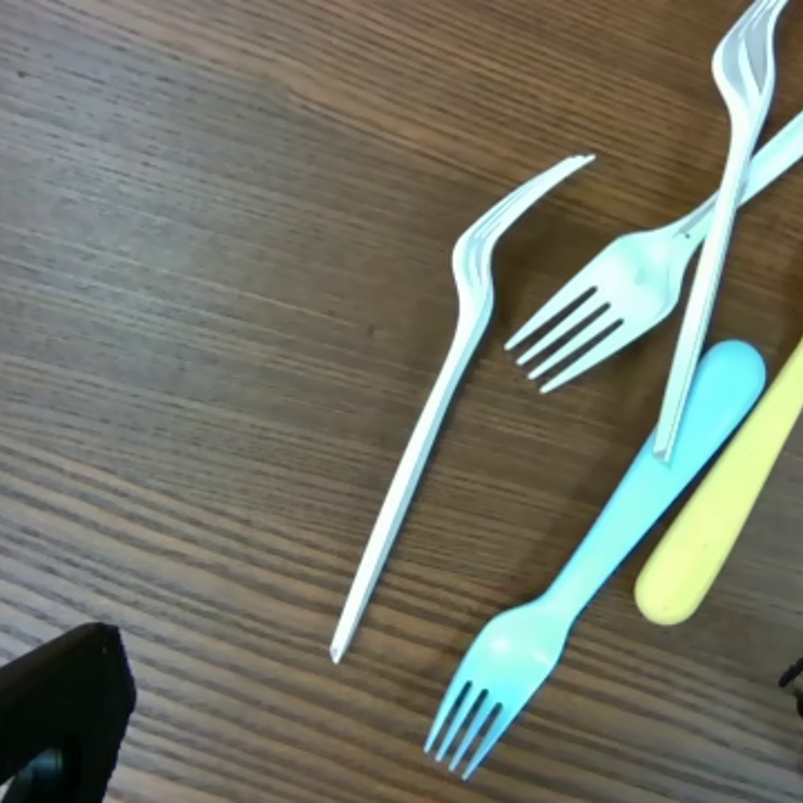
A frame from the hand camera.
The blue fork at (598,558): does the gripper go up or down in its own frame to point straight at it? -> down
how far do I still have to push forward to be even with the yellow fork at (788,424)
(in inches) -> 5.3 inches
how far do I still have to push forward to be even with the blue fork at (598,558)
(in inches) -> 4.3 inches
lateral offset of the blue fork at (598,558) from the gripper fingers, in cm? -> right: 3.8 centimeters
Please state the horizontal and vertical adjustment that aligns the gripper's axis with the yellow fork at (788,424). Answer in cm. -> right: 10.0 centimeters, down: 3.5 centimeters
